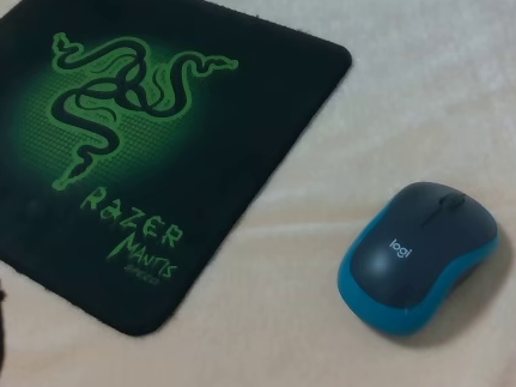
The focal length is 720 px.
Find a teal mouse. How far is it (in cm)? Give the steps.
Pixel: (422, 258)
Edges: (358, 315), (468, 197)
Apparent size = √((468 − 358)² + (315 − 197)²) = 161 px
True size ≈ 8.9 cm
Depth = focal length × true size / apparent size = 720 × 8.9 / 161 = 39.8 cm
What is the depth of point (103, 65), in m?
0.545
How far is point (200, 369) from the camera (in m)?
0.381
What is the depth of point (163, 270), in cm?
42.2
